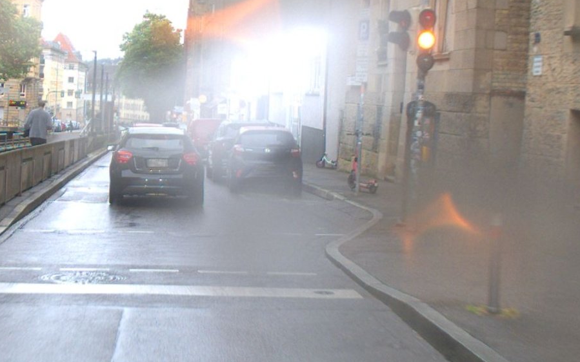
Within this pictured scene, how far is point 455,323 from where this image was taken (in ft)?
24.5

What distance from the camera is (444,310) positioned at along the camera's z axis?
25.3ft

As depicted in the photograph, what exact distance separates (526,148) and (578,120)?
5.99 feet

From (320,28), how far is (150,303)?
3215 centimetres

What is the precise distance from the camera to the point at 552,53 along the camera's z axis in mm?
17484

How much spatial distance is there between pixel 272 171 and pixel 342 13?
14265mm

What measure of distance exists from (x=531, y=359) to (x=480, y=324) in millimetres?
1416

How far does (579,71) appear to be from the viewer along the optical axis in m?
16.4

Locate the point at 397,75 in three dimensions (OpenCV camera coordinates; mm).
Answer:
(2809, -2681, 27925)

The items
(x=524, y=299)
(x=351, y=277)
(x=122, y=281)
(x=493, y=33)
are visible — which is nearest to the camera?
(x=524, y=299)

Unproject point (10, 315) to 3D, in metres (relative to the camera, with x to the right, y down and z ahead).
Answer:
(-1.99, 0.92, 7.33)

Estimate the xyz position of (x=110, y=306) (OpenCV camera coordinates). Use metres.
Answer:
(-1.37, 0.92, 7.91)

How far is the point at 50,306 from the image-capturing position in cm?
777

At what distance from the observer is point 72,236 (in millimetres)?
12538

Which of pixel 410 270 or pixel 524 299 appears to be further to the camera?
pixel 410 270

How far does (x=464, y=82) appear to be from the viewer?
22.1m

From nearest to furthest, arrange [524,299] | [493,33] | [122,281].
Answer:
1. [524,299]
2. [122,281]
3. [493,33]

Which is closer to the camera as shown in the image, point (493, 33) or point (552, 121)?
point (552, 121)

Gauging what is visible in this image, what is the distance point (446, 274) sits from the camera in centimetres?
937

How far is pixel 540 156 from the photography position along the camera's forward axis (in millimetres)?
17653

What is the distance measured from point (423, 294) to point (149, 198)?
12.3 m

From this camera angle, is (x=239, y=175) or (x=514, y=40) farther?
(x=239, y=175)

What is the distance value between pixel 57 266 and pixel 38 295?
153cm
